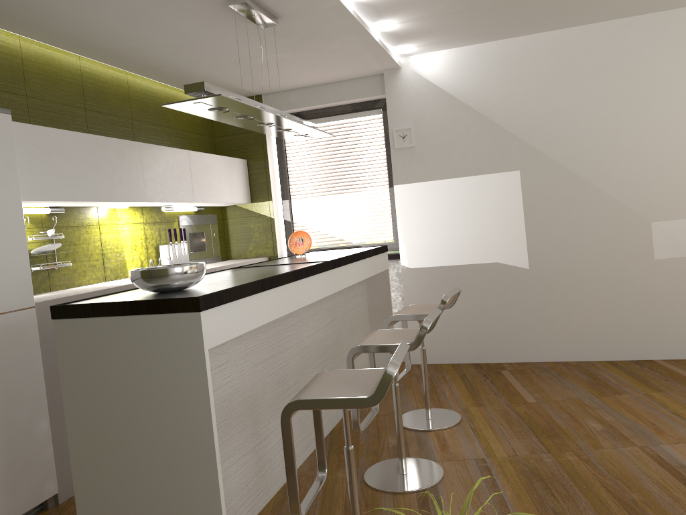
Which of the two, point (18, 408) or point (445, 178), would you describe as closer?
point (18, 408)

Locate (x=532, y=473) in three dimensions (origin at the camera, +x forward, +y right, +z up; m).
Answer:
(3.01, 0.96, -1.09)

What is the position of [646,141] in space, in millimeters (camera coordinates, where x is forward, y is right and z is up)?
(4733, 2420, 921)

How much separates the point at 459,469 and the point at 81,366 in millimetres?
1957

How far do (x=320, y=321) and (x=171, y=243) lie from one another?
5.53 feet

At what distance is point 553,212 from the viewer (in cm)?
499

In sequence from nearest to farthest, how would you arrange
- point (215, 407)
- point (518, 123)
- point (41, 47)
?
point (215, 407) < point (41, 47) < point (518, 123)

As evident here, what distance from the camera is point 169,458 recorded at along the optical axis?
220 centimetres

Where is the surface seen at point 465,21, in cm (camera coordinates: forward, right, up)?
(443, 91, 176)

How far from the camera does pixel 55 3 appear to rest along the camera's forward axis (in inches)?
126

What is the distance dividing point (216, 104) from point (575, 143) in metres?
3.22

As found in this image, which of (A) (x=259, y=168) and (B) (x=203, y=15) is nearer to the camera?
(B) (x=203, y=15)

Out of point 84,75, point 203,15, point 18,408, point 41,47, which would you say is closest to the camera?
point 18,408

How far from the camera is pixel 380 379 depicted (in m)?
2.25

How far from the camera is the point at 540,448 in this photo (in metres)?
3.30

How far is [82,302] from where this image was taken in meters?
2.35

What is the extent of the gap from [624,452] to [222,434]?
2.11 m

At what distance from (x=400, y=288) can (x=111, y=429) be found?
3.59 m

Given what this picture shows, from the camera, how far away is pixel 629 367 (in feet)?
15.4

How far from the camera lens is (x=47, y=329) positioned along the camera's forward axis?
3169mm

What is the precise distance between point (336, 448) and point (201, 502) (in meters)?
1.51

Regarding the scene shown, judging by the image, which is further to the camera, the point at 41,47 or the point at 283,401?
the point at 41,47

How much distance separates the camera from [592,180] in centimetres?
487
